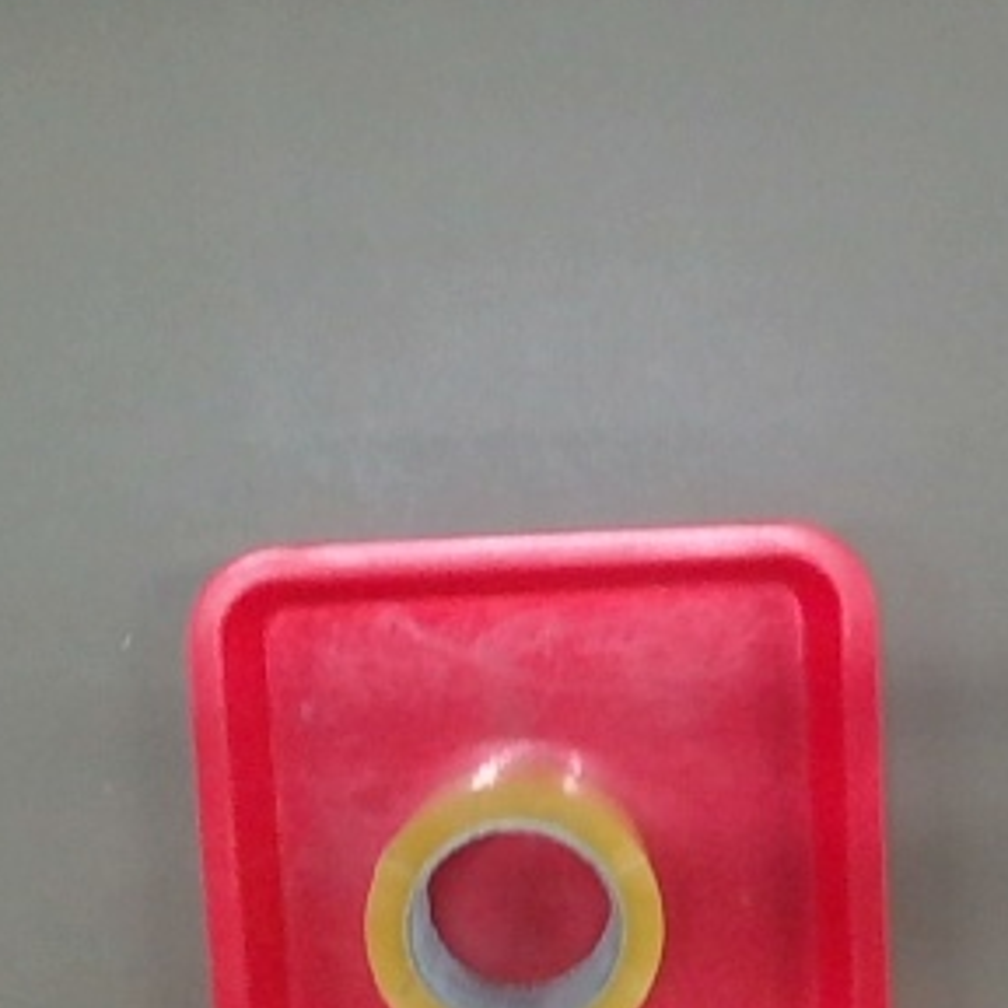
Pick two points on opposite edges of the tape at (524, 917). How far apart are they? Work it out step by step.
Actual span ≈ 11.0 cm
Opposite edges: (383, 989), (646, 857)
Span in the image = √((646 - 383)² + (989 - 857)²) = 294 px
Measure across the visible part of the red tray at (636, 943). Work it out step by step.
Actual span ≈ 26.2 cm
Opposite edges: (216, 966), (884, 931)
Span in the image = √((884 - 216)² + (966 - 931)²) = 669 px
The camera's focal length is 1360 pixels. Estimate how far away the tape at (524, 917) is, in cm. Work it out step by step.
Depth = focal length × actual span / span in the image = 1360 × 11.0 / 294 = 50.9 cm
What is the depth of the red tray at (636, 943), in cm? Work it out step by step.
Depth = focal length × actual span / span in the image = 1360 × 26.2 / 669 = 53.3 cm
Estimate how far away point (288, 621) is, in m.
0.55
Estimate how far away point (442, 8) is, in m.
0.53
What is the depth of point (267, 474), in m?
0.54
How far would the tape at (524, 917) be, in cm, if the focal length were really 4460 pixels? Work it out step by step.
Depth = focal length × actual span / span in the image = 4460 × 11.0 / 294 = 166.9 cm
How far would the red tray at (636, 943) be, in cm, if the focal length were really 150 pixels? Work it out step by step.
Depth = focal length × actual span / span in the image = 150 × 26.2 / 669 = 5.9 cm
